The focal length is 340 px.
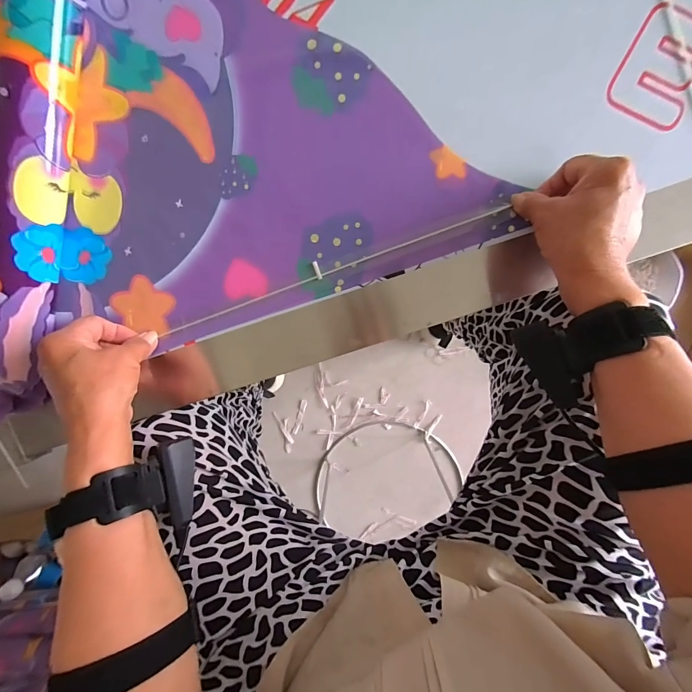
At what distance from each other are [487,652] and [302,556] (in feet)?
0.65

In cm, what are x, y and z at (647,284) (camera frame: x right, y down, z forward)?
(66.6, -13.5, 75.4)

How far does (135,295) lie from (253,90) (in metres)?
0.22

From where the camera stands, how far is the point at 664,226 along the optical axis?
0.33 m

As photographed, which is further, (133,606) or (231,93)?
(231,93)

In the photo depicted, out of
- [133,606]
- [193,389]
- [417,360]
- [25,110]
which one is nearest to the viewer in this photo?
[133,606]

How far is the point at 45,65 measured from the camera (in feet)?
0.93

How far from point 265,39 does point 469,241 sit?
0.852 ft

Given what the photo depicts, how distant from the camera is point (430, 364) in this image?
2.593 ft

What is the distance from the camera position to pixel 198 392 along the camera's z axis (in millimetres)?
413

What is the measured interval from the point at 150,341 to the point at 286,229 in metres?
0.17

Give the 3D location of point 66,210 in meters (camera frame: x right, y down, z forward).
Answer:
(-0.263, -0.127, 0.321)

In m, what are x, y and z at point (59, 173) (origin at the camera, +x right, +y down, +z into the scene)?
(-0.259, -0.156, 0.308)

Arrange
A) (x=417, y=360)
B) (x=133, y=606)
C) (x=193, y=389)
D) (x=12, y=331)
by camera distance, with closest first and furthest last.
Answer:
(x=133, y=606), (x=12, y=331), (x=193, y=389), (x=417, y=360)

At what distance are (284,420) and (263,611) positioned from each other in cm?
51.8

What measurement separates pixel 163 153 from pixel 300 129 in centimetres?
13.2

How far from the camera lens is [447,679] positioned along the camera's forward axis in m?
0.18

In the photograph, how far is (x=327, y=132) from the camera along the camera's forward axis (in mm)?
315

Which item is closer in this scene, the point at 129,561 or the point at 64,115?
the point at 129,561

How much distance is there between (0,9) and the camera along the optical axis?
0.26m

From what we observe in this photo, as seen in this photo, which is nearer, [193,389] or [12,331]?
[12,331]

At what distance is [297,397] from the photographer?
31.83 inches

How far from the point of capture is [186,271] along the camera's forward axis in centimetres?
33.1
